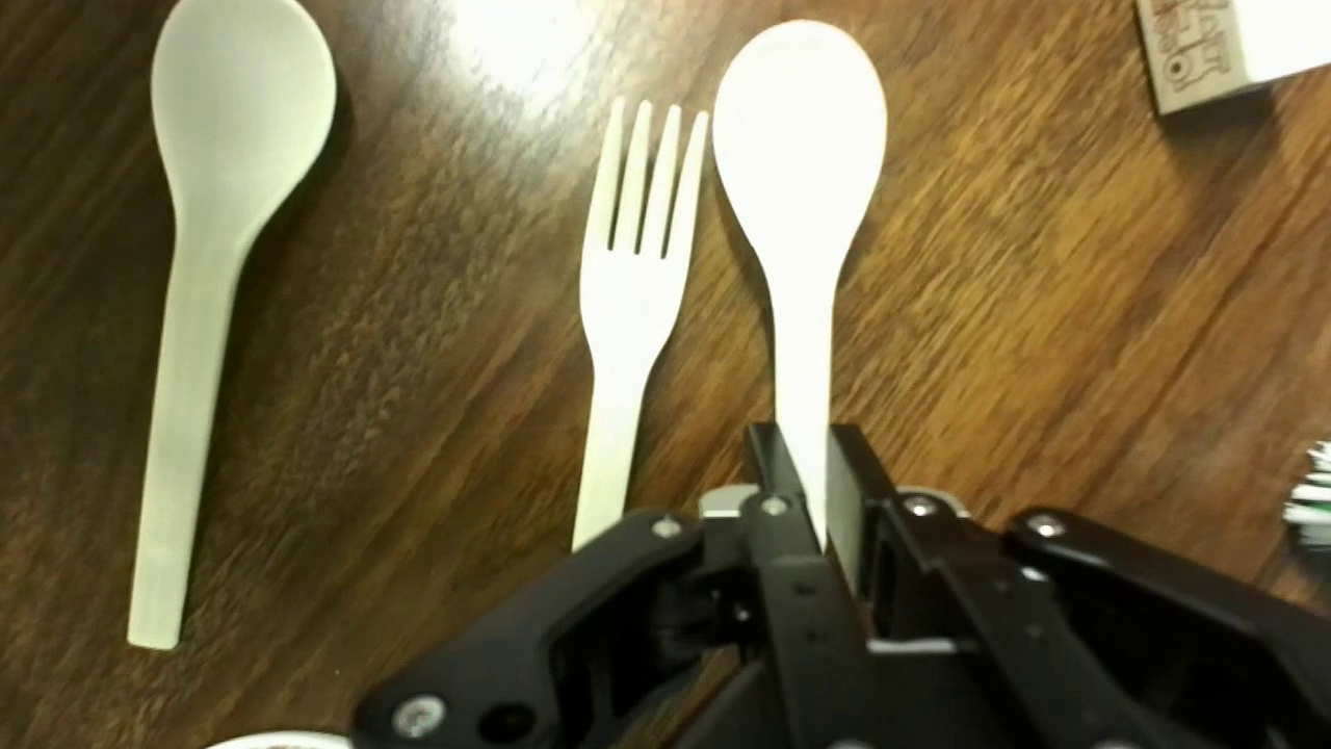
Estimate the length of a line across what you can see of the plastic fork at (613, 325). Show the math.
True span: about 2.1 cm
Endpoints: (581, 320), (671, 334)
Span in the image = sqrt((671 - 581)^2 + (334 - 320)^2) = 91 px
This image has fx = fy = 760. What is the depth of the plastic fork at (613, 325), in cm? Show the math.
Depth = focal length * true span / span in the image = 760 * 2.1 / 91 = 17.5 cm
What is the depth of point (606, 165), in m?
0.171
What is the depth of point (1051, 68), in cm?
18.8
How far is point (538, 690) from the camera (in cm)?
8.7
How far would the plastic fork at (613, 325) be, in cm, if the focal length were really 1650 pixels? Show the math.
Depth = focal length * true span / span in the image = 1650 * 2.1 / 91 = 38.1 cm
